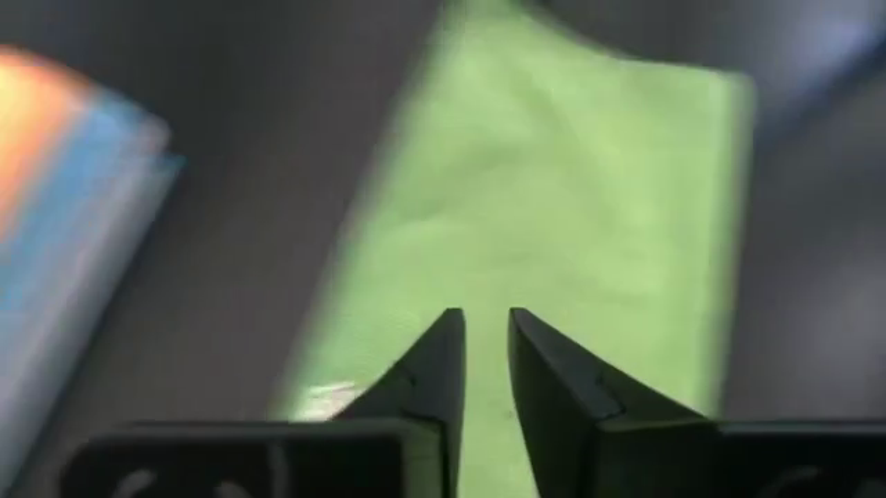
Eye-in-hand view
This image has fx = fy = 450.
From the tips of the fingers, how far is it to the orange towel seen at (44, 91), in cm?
The orange towel seen at (44, 91) is 19.9 cm away.

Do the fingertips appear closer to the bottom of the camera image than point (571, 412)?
No.

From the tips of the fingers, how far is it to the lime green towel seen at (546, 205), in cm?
The lime green towel seen at (546, 205) is 15.2 cm away.

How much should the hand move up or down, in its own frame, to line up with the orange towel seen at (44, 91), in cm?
The up/down offset of the orange towel seen at (44, 91) from the tool axis, in the end effector's frame, is 5.6 cm up.

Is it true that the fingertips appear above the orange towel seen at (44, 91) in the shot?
No.

